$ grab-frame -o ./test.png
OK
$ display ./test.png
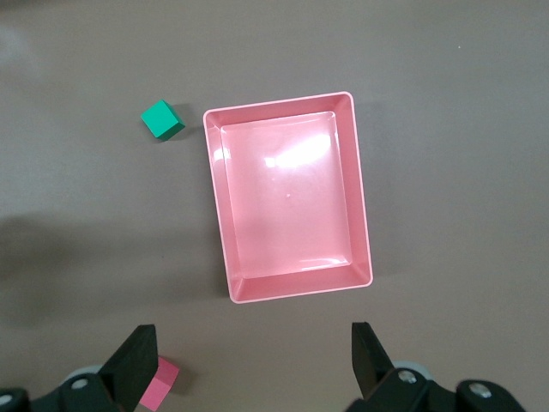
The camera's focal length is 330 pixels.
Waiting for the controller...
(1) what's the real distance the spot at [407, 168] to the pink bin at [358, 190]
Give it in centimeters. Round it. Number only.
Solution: 14
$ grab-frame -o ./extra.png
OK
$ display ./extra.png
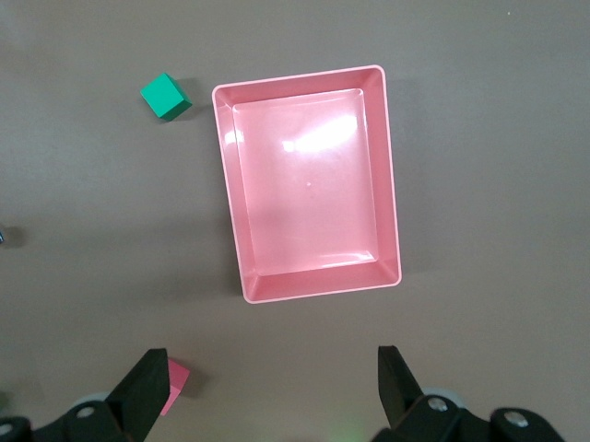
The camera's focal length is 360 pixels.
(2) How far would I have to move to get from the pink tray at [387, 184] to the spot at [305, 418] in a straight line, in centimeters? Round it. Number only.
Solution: 48
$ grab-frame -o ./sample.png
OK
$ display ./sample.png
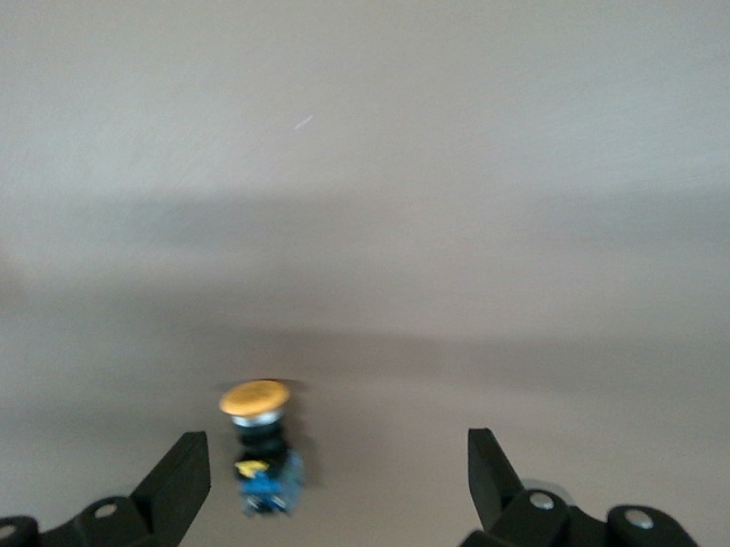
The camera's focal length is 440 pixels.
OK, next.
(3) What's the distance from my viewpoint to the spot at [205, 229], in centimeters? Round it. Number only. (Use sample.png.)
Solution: 27
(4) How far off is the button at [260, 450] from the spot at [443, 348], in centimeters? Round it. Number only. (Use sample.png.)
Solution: 13
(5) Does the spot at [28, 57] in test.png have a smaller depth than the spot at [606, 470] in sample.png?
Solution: No
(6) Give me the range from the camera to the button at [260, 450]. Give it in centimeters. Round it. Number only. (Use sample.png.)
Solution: 26
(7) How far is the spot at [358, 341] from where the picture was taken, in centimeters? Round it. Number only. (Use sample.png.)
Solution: 28
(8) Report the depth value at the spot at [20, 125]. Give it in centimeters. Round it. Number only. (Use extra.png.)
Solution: 59
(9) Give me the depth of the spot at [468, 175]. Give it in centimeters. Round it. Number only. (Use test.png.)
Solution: 63
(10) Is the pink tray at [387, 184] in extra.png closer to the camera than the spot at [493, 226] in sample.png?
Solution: No
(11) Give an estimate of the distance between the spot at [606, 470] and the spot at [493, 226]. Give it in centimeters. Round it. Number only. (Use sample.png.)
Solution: 17
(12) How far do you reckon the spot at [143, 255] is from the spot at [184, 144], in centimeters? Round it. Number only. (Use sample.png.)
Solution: 8
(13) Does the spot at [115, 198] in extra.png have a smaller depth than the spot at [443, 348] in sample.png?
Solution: No
